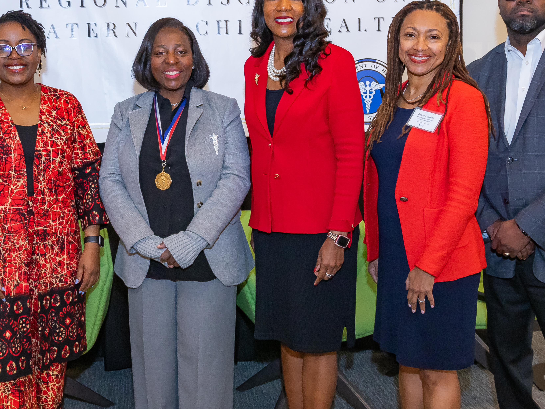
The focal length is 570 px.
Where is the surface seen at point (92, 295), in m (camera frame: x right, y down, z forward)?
(-0.89, 0.45, 2.77)

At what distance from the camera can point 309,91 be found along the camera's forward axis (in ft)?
6.65

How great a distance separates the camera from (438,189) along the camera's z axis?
6.48ft

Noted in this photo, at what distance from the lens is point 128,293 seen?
2.29m

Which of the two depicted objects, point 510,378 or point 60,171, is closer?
point 60,171

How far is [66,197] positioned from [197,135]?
1.80 feet

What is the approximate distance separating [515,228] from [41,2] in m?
2.59

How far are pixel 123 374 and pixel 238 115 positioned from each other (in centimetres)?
199

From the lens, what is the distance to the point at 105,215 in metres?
2.25

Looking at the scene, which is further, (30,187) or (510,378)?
(510,378)

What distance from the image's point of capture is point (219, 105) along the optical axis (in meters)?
2.21

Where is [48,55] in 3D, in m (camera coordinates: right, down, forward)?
(-1.25, -0.83, 3.08)

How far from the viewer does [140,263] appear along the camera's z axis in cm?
216

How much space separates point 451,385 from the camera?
2.15m

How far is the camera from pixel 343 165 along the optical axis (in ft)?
6.75

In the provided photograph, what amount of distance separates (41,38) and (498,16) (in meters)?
2.81

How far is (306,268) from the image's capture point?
214cm

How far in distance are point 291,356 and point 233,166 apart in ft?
2.64

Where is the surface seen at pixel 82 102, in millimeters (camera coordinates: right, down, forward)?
(-1079, -579, 3154)

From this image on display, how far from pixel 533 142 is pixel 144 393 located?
5.84 feet

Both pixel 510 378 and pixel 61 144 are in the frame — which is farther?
pixel 510 378
